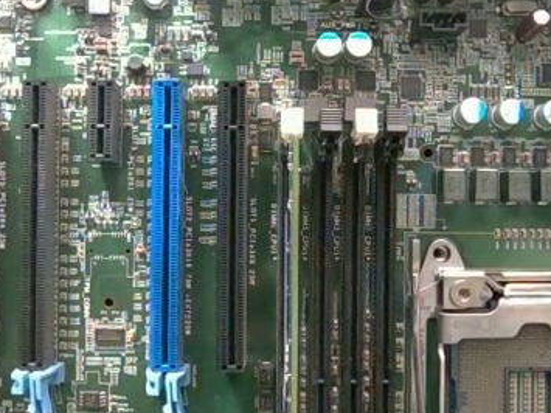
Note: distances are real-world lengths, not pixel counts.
pixel (59,371) to pixel (365,230) straight line ... 10.8 centimeters
real distance pixel (2,328) to pixel (295,112) ... 11.8 centimeters
estimated depth of pixel (365,230) ... 19.9 centimeters
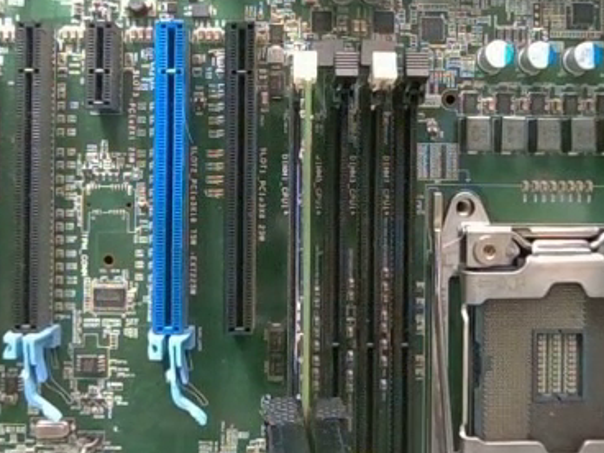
the CPU socket seen at (562,358) to pixel (590,115) straight line ... 7.5 centimeters
real distance pixel (507,133) to pixel (455,406) ... 8.4 centimeters
estimated depth of pixel (86,77) ... 18.6 centimeters
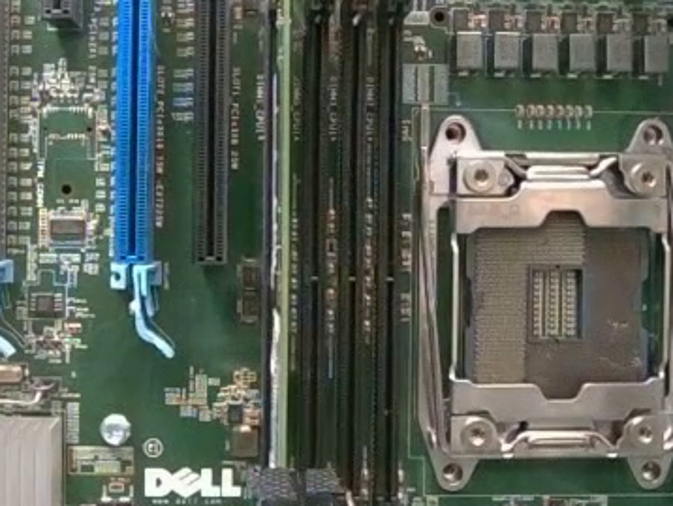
pixel (53,345) to the motherboard seen at (36,375) straight line ... 1.0 centimeters
real distance pixel (237,230) to pixel (333,189) ... 2.9 centimeters
estimated depth of the motherboard seen at (36,375) ... 20.0 centimeters
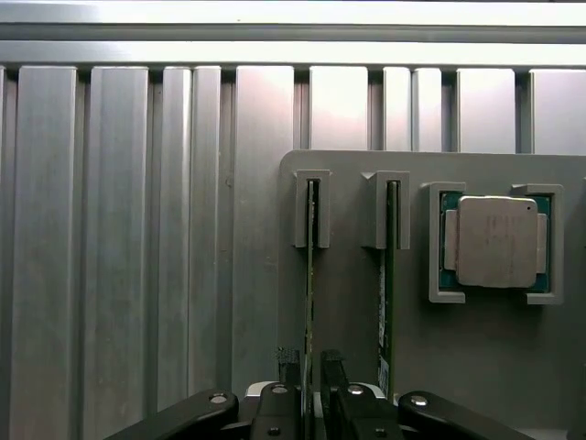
the grey holder seen at (348,293) to pixel (152,32) straight line ... 17.7 centimeters
real distance pixel (103,163) to pixel (561,374) ... 26.4 centimeters
estimated depth of pixel (496,173) ... 18.5 centimeters
